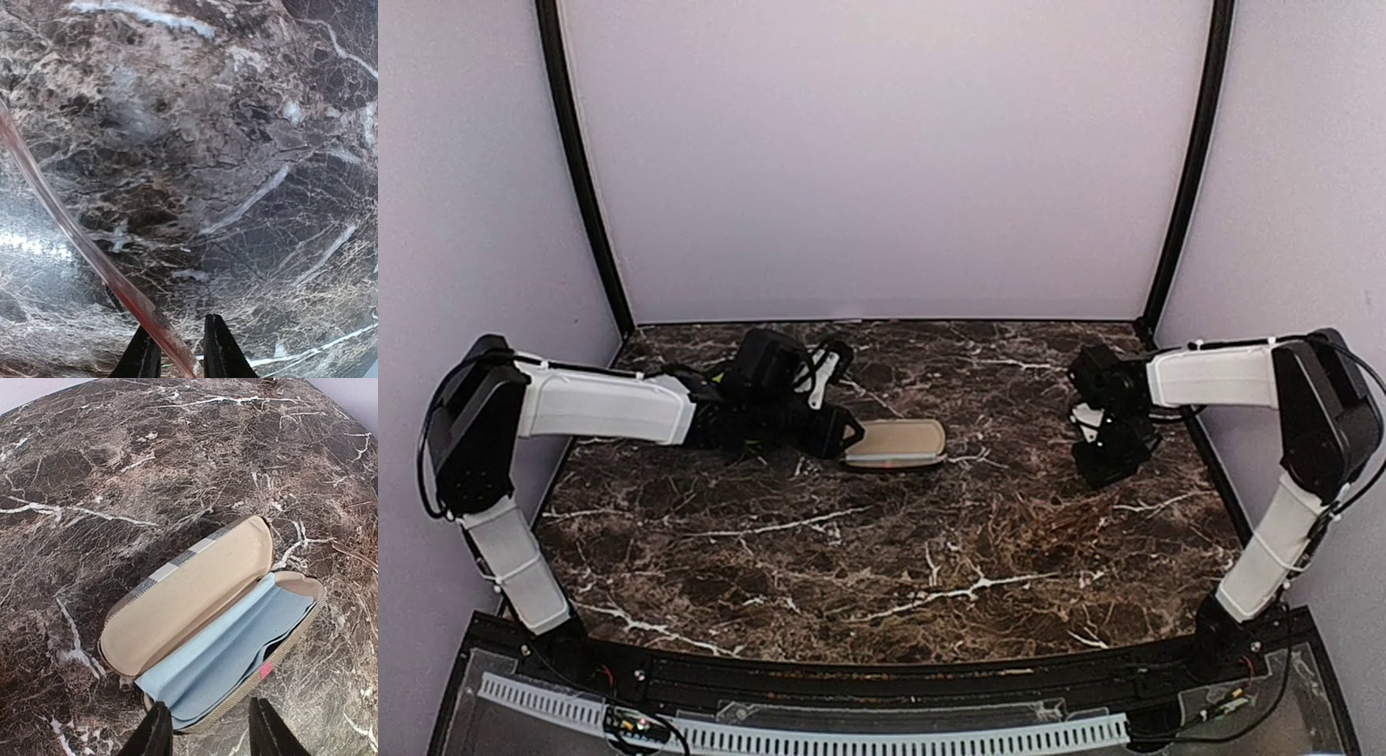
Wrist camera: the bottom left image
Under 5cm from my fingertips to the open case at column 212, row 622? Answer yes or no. No.
